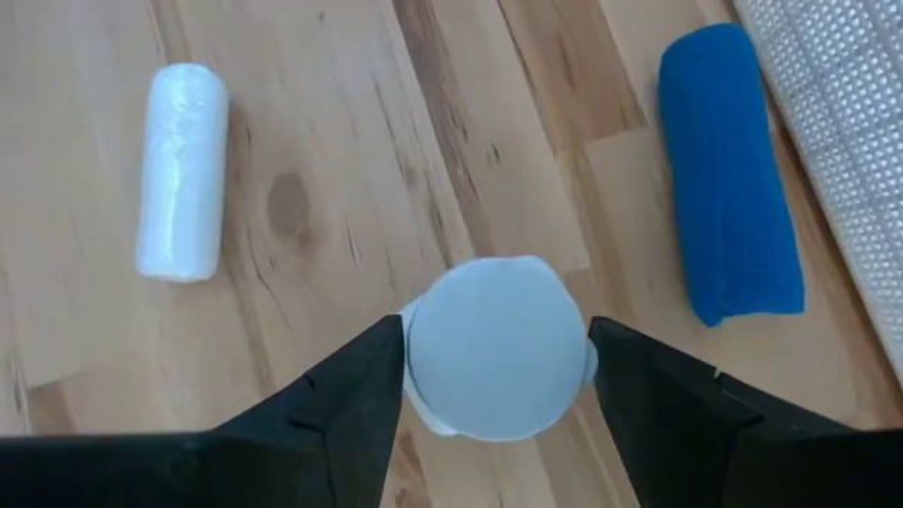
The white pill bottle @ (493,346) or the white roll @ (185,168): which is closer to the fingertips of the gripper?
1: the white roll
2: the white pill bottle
2
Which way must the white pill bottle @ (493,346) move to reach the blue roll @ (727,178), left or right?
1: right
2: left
1
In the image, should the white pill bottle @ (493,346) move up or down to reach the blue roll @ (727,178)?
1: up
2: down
1
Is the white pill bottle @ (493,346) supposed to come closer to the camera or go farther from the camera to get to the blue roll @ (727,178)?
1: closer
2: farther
2
